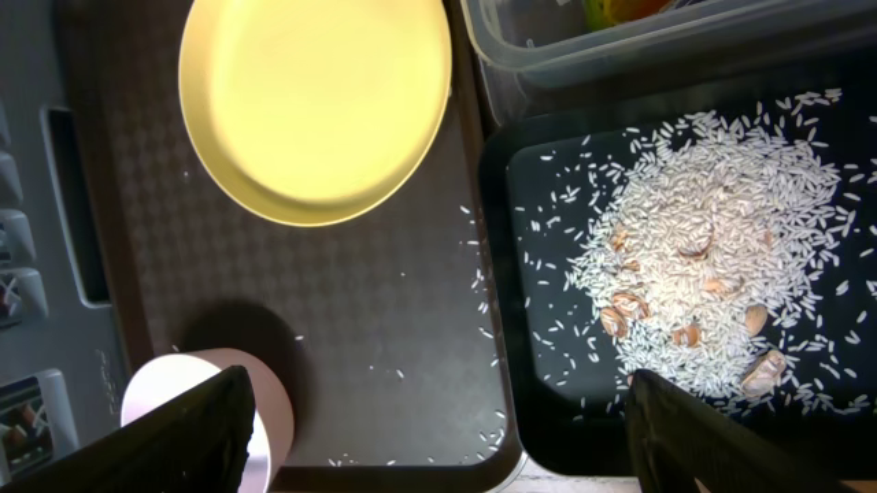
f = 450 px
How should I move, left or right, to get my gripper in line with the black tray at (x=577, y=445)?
right
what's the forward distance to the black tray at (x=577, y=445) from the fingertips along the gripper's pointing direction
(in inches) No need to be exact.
about 4 inches
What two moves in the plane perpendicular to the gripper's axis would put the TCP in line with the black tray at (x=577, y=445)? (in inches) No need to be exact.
right: 3 inches, down: 6 inches
